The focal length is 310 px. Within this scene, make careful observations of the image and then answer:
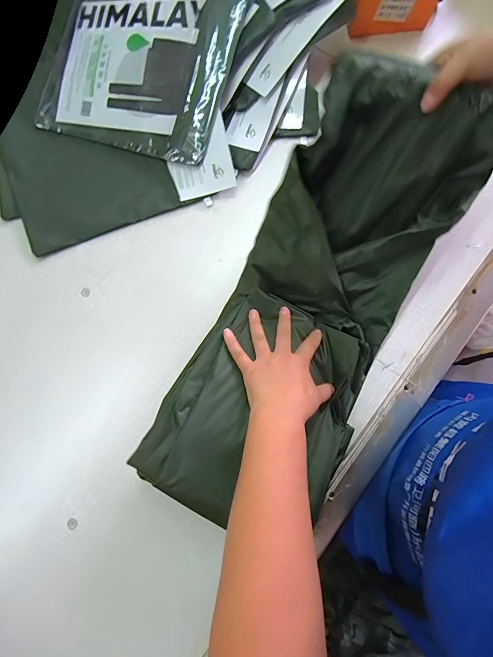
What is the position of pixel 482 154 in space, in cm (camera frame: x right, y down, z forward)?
(26.3, -19.5, 33.1)

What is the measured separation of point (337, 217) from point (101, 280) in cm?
37.3

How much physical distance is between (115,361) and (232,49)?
1.687ft

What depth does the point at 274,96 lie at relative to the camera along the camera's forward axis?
49.9 cm

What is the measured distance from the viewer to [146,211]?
504 millimetres

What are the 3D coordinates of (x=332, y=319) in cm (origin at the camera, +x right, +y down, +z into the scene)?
(12.9, -1.5, 45.6)

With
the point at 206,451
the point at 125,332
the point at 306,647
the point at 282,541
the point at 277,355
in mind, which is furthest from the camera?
the point at 125,332

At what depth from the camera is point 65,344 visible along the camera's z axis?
487mm

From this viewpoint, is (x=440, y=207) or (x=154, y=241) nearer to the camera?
(x=440, y=207)

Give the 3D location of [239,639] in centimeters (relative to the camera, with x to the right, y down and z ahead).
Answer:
(-0.3, 19.4, 19.9)

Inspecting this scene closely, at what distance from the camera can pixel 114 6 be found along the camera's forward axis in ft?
1.67

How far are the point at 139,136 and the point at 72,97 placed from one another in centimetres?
14.3

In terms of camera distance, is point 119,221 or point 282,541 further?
point 119,221

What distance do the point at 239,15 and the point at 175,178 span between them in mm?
258

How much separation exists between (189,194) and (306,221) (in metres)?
0.22

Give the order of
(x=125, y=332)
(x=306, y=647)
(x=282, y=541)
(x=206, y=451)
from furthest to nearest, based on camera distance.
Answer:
(x=125, y=332)
(x=206, y=451)
(x=282, y=541)
(x=306, y=647)

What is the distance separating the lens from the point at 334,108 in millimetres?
343

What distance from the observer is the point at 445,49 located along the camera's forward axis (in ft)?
1.04

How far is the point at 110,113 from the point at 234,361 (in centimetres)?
47.5

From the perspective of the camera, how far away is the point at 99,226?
0.51 metres

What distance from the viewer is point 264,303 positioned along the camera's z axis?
0.44m

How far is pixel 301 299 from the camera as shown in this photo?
449mm

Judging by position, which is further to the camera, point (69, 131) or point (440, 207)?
point (69, 131)
